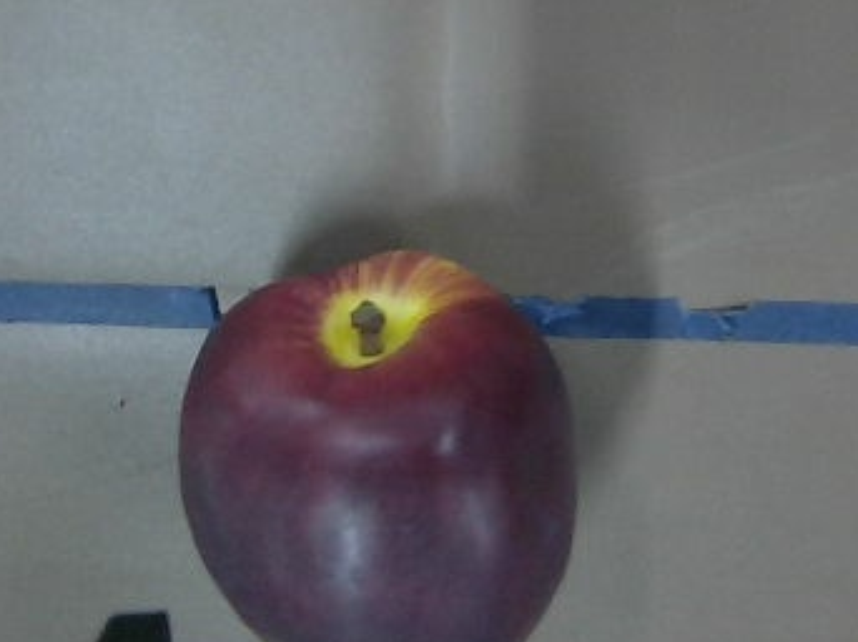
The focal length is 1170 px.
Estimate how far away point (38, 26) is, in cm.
23.7
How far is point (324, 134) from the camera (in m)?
0.241
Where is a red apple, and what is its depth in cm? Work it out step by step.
Location: (375, 440)
Endpoints: (196, 539), (570, 441)
Span in the image = sqrt((570 - 196)**2 + (539 - 441)**2) = 387 px
Actual span ~ 7.1 cm
Distance from the camera = focal length * actual span / span in the image = 1170 * 7.1 / 387 = 21.5 cm
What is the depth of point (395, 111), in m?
0.238
